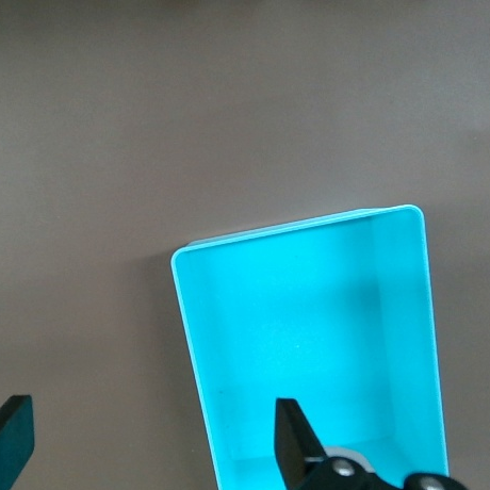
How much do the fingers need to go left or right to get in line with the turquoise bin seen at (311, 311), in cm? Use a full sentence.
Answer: Compared with the fingertips, the turquoise bin seen at (311, 311) sits off to the side by 16.9 centimetres to the right.
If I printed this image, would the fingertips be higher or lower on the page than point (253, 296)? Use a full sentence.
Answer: The fingertips are lower in the image.
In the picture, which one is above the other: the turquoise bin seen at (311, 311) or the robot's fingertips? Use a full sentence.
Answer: In the picture, the turquoise bin seen at (311, 311) is above the robot's fingertips.
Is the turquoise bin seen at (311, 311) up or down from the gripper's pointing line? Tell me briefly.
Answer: You'd move down.
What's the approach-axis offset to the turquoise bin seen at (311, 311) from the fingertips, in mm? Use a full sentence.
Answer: Along the gripper's pointing direction, the turquoise bin seen at (311, 311) lies ahead of the fingertips by 337 millimetres.
